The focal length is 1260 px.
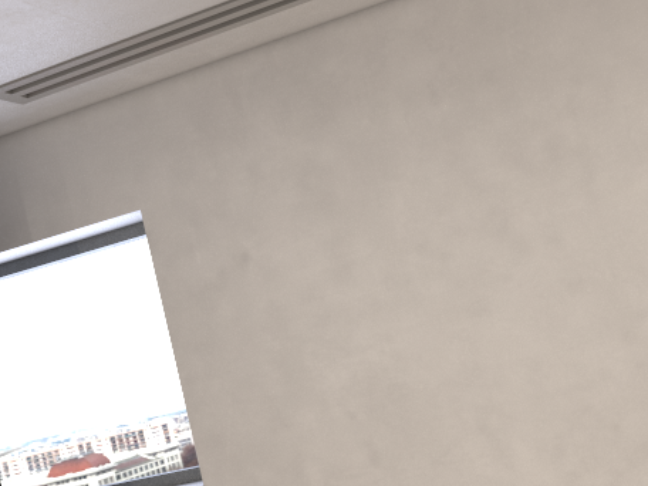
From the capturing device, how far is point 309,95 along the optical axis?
19.9ft

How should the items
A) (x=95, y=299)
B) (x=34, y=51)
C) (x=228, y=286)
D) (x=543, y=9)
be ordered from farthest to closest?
(x=95, y=299)
(x=228, y=286)
(x=543, y=9)
(x=34, y=51)

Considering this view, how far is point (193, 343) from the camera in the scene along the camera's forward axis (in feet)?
20.4

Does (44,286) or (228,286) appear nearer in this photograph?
(228,286)

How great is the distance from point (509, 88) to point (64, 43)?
1.96 metres

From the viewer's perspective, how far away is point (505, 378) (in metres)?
5.74

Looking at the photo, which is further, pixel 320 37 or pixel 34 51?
pixel 320 37

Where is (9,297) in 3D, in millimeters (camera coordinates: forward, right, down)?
(7040, -1787, 304)

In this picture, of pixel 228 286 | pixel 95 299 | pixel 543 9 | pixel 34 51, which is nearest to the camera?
pixel 34 51

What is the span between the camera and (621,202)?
18.4 feet

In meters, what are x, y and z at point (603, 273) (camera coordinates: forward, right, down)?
(5.63, 1.20, 0.14)

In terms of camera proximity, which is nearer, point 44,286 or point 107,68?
point 107,68

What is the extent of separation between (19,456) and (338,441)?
2.10m

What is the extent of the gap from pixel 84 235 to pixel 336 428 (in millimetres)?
1780

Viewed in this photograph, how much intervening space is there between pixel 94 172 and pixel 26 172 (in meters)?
0.41

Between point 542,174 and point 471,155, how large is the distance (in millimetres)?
325

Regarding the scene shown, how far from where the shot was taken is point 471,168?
582 centimetres

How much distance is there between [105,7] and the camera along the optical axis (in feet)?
16.4

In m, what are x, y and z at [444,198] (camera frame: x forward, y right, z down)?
(5.85, 0.54, -0.20)

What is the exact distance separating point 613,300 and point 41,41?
2.67 m

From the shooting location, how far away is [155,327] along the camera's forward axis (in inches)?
266

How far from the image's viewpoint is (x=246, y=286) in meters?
6.14

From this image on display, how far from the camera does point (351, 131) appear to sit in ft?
19.7
